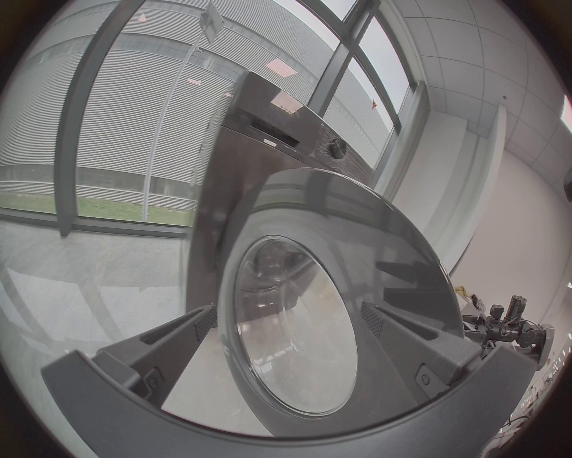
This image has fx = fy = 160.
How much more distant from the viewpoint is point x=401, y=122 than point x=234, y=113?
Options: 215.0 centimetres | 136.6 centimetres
136.6 centimetres
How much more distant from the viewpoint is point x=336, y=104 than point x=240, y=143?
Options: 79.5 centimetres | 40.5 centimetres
79.5 centimetres
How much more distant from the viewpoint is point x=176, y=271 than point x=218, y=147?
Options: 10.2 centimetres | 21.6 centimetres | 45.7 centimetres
45.7 centimetres
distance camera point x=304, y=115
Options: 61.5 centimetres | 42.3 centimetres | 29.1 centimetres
29.1 centimetres
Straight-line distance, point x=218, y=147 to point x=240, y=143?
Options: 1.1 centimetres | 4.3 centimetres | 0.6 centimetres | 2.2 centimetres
4.3 centimetres
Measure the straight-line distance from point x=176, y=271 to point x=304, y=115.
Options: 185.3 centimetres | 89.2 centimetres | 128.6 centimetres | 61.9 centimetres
89.2 centimetres
